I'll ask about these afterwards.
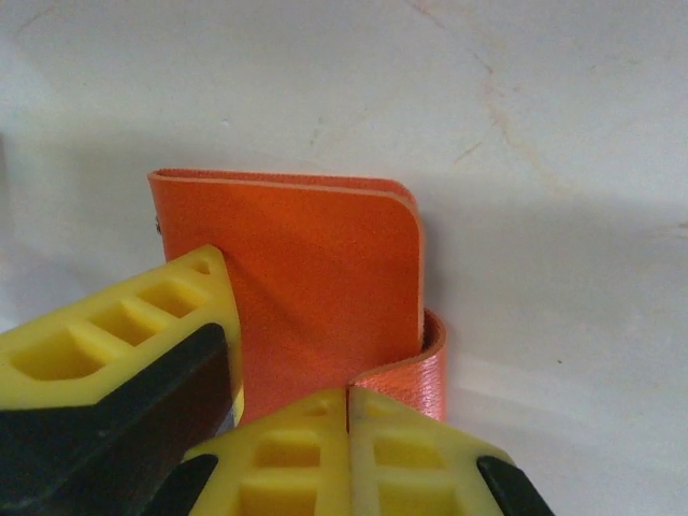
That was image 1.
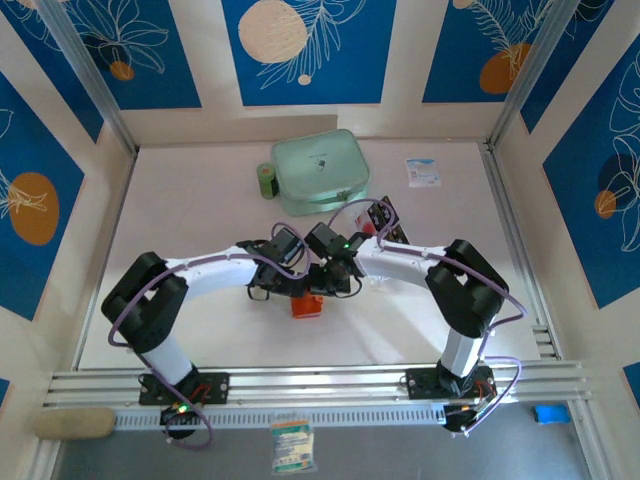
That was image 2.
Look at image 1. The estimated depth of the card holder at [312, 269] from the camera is 99 mm.
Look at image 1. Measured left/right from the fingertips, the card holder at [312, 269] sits 8 mm to the left.
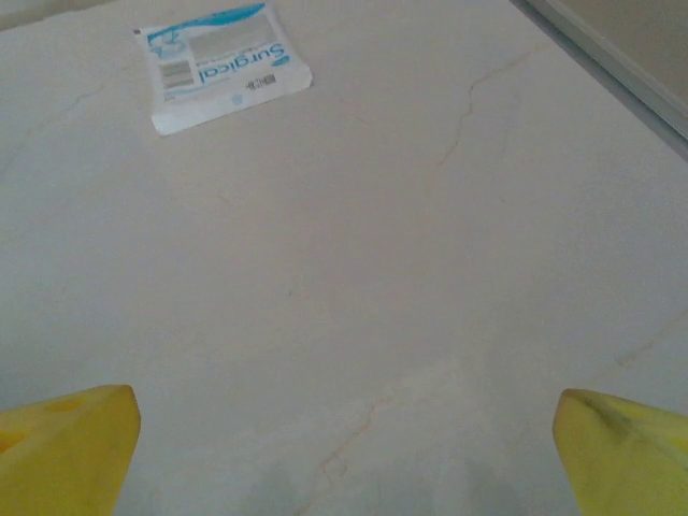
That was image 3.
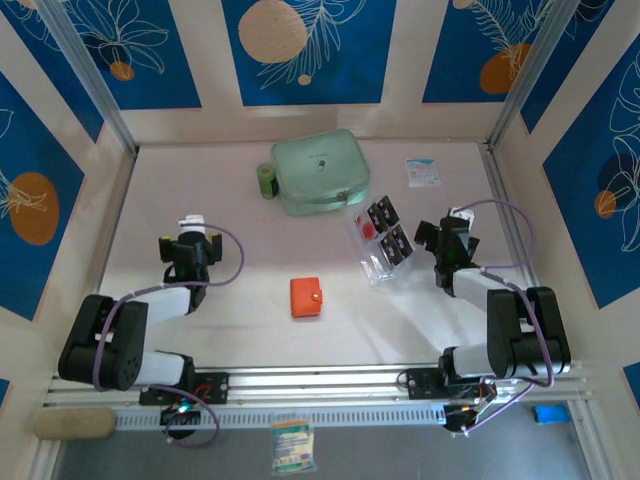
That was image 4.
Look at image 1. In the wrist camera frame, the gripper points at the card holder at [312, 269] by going up.
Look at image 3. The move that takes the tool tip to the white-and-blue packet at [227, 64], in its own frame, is 78 mm to the left, 62 mm up and 231 mm forward.
